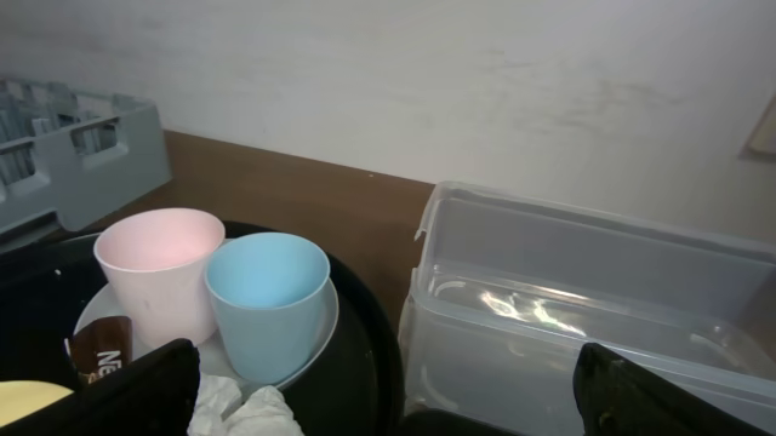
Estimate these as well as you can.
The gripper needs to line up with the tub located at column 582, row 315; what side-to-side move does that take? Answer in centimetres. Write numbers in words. right twenty centimetres
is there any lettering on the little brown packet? yeah, it has pale letters on it that look like the start of a word, "ne".
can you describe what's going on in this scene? a dark round tray on a brown surface holds a plate with two plastic cups, along with some crumpled white tissue and a brown wrapper. to the right is a clear plastic container, and a grey basket sits at the back left. there's a plain pale wall behind it all, and the dark gripper tips poke in at the bottom.
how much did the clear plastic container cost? can't tell from a photo
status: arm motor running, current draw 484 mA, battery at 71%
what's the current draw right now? 484 mA
